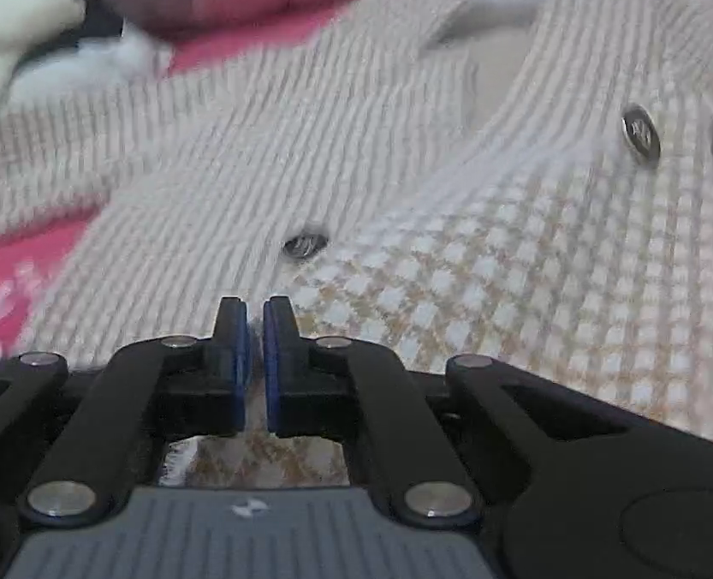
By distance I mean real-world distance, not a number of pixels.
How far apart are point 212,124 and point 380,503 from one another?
18.44 inches

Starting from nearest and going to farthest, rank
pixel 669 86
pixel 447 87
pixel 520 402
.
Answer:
1. pixel 520 402
2. pixel 669 86
3. pixel 447 87

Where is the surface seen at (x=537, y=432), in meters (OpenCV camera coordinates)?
(0.022, 0.018, 0.074)

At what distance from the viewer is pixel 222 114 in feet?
1.646

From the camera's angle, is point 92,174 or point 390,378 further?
point 92,174

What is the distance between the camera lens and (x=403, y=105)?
44.9 centimetres

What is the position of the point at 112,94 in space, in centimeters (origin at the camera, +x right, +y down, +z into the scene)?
(-22.1, -17.5, 52.8)

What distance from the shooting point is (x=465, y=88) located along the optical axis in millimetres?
450

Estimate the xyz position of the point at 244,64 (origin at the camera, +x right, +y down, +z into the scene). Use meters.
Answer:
(-0.102, -0.208, 0.556)

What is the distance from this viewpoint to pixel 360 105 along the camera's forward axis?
0.461 metres

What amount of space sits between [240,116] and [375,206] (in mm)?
180

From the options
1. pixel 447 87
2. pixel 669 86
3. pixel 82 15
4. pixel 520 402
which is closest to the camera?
pixel 520 402

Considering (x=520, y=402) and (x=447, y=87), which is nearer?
(x=520, y=402)

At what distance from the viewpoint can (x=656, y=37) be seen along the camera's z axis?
38.4 cm

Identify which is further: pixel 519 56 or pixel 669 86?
pixel 519 56

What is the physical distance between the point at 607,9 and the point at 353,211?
0.822 ft

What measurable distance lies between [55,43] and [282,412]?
60.4 cm

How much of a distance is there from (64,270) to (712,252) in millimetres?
389

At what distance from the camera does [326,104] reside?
1.551ft

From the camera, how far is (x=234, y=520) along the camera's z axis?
58 mm

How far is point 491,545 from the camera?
5.9cm

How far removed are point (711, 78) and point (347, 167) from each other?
256 millimetres

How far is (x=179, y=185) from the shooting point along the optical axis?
443mm
